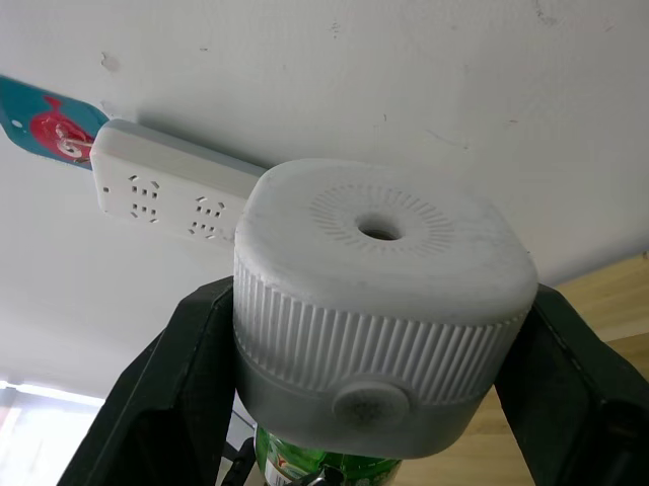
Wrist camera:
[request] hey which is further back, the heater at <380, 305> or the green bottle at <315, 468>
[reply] the green bottle
